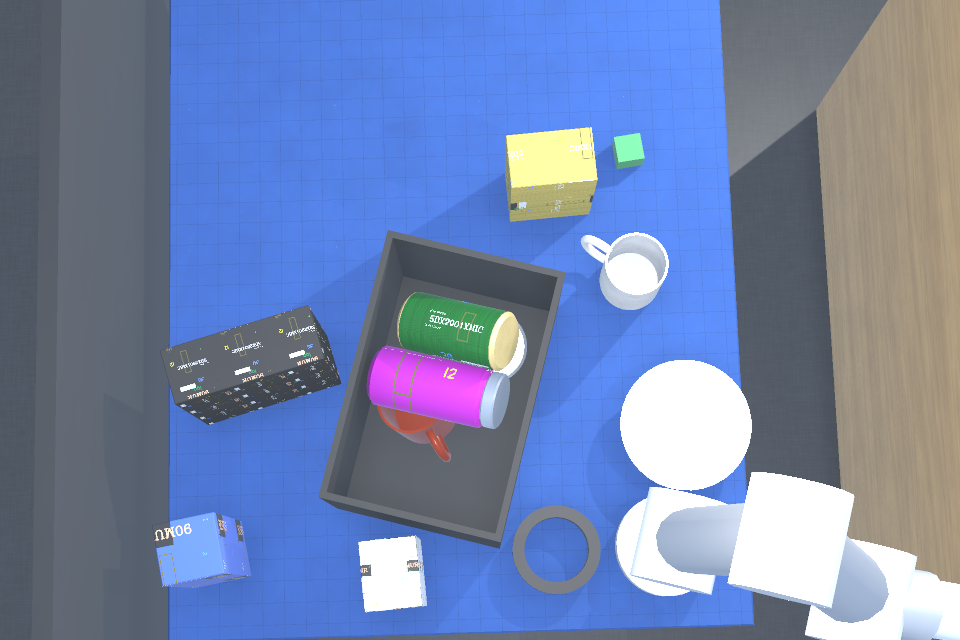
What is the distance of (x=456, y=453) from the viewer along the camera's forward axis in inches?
78.23

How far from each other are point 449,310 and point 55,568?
1.629 feet

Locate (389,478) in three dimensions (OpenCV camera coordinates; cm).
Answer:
(-10.8, 19.0, 198.3)

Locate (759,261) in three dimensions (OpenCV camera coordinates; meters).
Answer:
(0.489, -0.102, 2.897)

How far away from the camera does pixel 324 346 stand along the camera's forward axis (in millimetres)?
1881

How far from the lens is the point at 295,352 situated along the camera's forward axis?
179.6 centimetres

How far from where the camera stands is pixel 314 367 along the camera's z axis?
6.012ft

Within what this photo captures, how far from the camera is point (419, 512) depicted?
1.98 meters

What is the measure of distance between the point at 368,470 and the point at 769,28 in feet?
4.51

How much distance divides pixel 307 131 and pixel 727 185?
0.53m

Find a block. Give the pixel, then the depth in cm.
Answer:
[628, 151], 201.8 cm

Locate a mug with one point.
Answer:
(629, 268)

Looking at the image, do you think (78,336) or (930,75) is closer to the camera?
(78,336)

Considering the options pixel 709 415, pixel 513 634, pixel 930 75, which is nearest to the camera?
pixel 709 415

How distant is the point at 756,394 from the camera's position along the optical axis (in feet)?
9.38

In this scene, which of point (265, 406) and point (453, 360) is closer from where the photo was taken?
point (453, 360)

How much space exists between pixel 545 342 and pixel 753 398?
114.6cm

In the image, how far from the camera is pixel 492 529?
6.468 feet

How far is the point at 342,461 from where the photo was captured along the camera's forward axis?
6.055 feet
